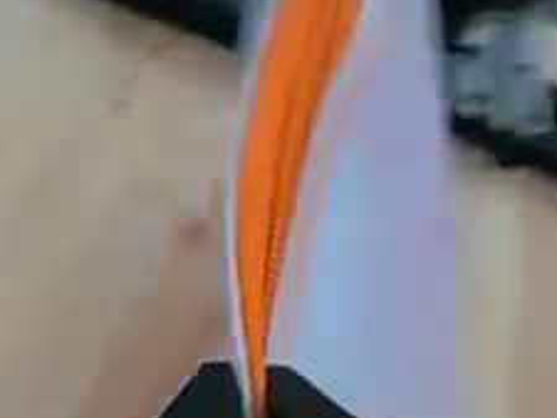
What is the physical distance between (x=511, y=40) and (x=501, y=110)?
62 mm

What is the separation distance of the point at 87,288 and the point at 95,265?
0.013 m

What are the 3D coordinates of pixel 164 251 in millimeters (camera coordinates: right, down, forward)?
(-53, 20, 364)

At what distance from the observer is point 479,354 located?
1.262 ft

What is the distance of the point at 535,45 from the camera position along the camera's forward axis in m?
0.533

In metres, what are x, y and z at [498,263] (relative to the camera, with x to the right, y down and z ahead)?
(0.113, 0.029, 0.433)

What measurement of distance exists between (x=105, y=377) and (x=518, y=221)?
0.849 feet

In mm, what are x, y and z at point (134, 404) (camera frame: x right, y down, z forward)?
(-57, 77, 306)

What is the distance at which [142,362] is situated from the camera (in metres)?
0.320

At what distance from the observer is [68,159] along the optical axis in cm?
38.4

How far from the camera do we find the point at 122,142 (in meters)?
0.405

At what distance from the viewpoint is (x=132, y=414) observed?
0.994 feet

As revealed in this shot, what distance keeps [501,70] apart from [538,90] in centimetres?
2.5

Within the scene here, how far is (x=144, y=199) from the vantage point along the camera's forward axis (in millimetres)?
383

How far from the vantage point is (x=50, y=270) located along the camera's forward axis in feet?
1.102

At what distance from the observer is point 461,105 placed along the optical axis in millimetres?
484
